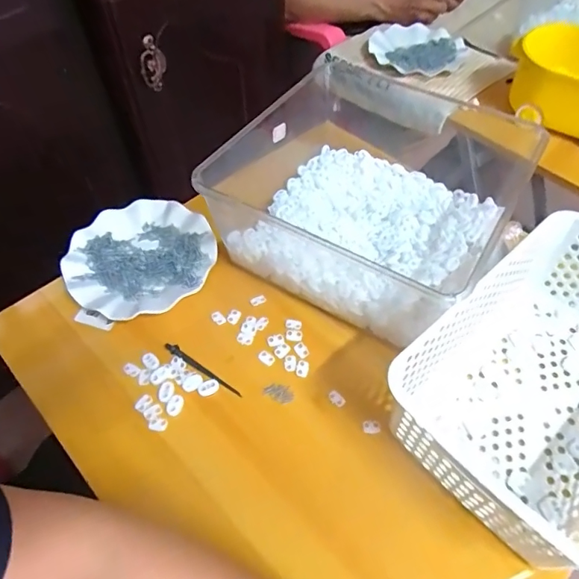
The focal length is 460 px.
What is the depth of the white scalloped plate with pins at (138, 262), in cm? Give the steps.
Edge pixels: (59, 263), (215, 262)
True size parallel to the image plane ~ 19.7 cm
Size in the image = sqrt((215 - 59)**2 + (263 - 262)**2) = 156 px
Distance from the camera = focal length * true size / size in the image = 460 * 19.7 / 156 = 58.1 cm
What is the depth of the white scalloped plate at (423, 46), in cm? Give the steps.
Edge pixels: (367, 46), (467, 52)
True size parallel to the image plane ~ 19.5 cm
Size in the image = sqrt((467 - 367)**2 + (52 - 46)**2) = 100 px
Distance from the camera = focal length * true size / size in the image = 460 * 19.5 / 100 = 89.7 cm
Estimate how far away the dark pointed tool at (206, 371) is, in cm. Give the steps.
Edge pixels: (165, 344), (241, 395)
True size parallel to the image plane ~ 10.0 cm
Size in the image = sqrt((241 - 165)**2 + (395 - 344)**2) = 92 px
Distance from the camera = focal length * true size / size in the image = 460 * 10.0 / 92 = 50.0 cm
